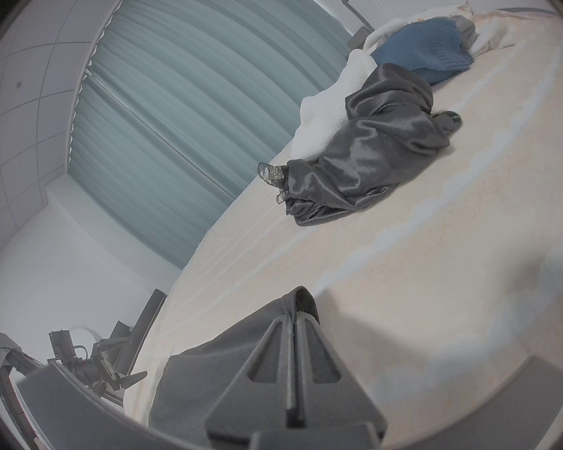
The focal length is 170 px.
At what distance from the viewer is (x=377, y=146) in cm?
11.2

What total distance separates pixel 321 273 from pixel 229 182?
1609 mm

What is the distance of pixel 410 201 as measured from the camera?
10.1cm

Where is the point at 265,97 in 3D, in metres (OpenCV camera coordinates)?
(-0.128, -0.983, 1.156)

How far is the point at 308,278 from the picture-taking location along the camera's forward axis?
137 millimetres

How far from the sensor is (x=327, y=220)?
164mm

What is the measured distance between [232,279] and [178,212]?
74.28 inches

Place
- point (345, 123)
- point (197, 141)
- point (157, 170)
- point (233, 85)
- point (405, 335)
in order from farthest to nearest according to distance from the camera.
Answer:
point (157, 170), point (197, 141), point (233, 85), point (345, 123), point (405, 335)

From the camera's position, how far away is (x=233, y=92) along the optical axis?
1137 millimetres

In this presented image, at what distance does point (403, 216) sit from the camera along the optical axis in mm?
100

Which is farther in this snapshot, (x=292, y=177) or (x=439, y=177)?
(x=292, y=177)

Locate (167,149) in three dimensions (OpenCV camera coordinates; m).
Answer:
(-1.086, -0.722, 1.401)

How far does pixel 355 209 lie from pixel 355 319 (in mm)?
85

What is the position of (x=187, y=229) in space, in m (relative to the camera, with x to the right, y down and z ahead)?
(-1.122, 0.058, 1.935)

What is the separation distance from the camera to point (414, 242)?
0.273 ft

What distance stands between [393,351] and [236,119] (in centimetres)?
156.8

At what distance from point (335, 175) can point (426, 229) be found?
9.1 centimetres

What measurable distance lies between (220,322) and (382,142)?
0.266m

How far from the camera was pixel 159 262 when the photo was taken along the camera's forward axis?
2.193 metres

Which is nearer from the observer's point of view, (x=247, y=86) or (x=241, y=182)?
(x=247, y=86)

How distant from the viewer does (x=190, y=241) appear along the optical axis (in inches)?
80.20

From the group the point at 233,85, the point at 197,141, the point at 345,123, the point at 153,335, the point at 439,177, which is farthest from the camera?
the point at 197,141

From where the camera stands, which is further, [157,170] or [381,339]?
[157,170]
